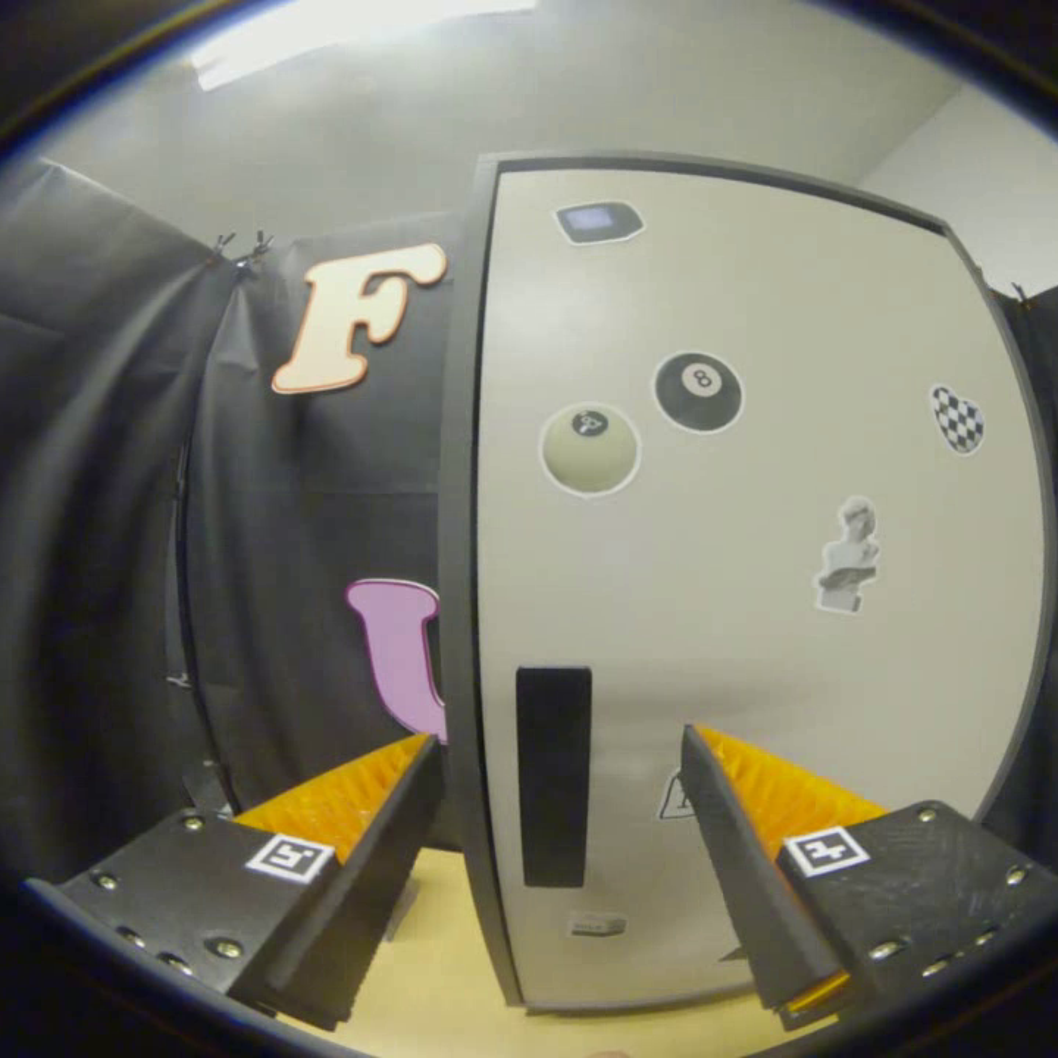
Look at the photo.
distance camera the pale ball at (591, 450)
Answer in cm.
roughly 20.9 centimetres

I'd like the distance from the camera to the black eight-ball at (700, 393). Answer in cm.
roughly 21.2 centimetres

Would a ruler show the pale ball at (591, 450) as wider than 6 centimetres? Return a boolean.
false

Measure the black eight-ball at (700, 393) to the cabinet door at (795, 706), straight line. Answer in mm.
roughly 178 millimetres

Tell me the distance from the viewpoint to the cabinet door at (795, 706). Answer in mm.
roughly 203 millimetres

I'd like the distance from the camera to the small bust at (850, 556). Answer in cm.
roughly 20.8 centimetres

